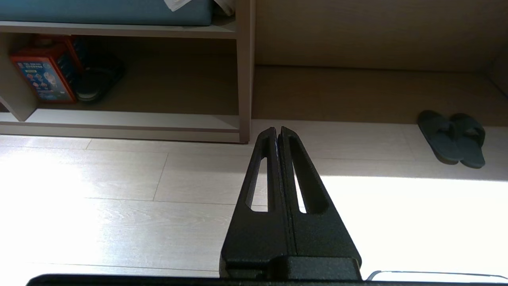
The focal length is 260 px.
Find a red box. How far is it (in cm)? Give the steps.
Pixel: (45, 64)
Edges: (29, 84), (73, 64)
Apparent size = √((73 − 29)² + (84 − 64)²) = 48 px
Actual size ≈ 16.4 cm
Distance from the camera = focal length × actual size / apparent size = 260 × 16.4 / 48 = 88.8 cm
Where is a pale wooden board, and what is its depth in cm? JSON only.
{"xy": [427, 35], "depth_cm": 113.8}
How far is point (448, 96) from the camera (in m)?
1.150
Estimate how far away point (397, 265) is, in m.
0.677
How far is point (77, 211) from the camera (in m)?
0.779
